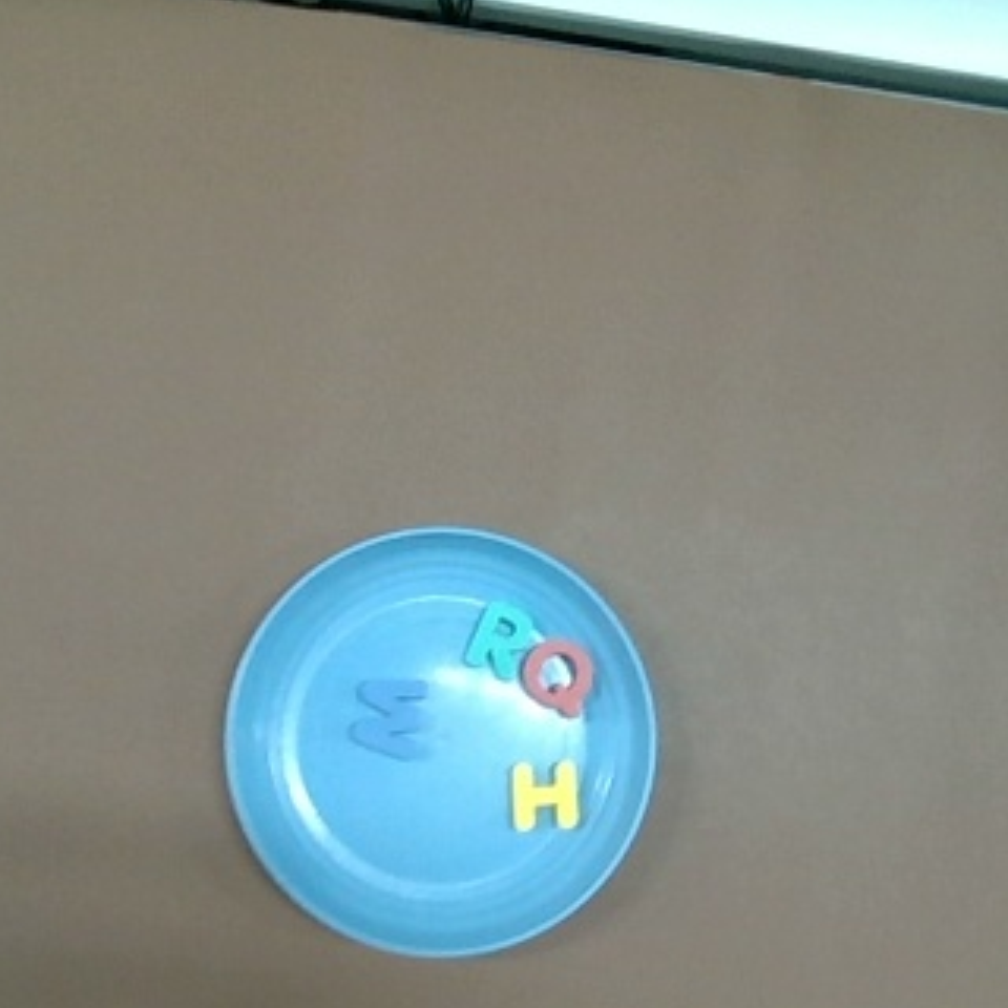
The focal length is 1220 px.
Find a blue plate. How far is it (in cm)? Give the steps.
Location: (442, 707)
Endpoints: (228, 743), (656, 743)
Apparent size = 656 − 228 = 428 px
Physical size ≈ 19.6 cm
Depth = focal length × physical size ÷ apparent size = 1220 × 19.6 ÷ 428 = 55.9 cm
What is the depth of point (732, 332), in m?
0.590
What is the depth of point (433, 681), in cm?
57.8
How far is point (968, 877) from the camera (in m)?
0.581
